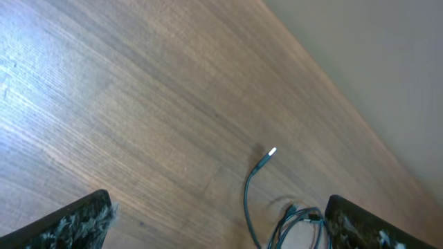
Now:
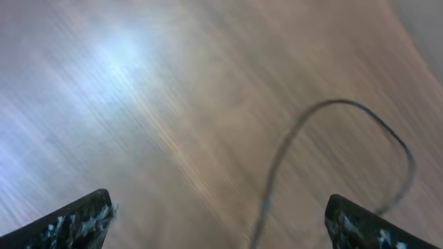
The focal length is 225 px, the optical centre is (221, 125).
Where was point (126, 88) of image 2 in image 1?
out of view
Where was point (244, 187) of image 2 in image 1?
[135, 163]
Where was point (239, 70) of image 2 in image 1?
[100, 53]
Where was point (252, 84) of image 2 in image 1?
[117, 64]
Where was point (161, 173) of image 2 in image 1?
[34, 176]
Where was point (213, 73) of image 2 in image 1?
[69, 61]
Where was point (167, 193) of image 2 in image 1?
[49, 194]
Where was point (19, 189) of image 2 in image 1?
out of view
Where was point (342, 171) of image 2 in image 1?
[227, 125]
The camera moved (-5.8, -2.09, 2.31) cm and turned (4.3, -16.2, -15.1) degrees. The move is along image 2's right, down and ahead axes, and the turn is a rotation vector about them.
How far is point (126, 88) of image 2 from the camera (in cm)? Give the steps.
Same point in image 1: out of view, so can't triangulate
Depth by eye ~ 21.7 cm
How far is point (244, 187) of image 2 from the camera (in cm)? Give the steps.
Same point in image 1: (135, 163)
Lens distortion: small
With the camera's turn undone = (135, 163) rotated by (-4.3, 16.2, 15.1) degrees = (193, 163)
Disparity in x = 193 - 244 = -51 px
Pixels from centre = 193 - 221 = -28 px
Depth = (focal length * move right - pixels from centre * move ahead) / disparity = (225 * (-5.8) - (-28) * 2.31) / (-51) = (-1305 - (-64.68)) / (-51) = -1240.32 / (-51) = 24.3 cm
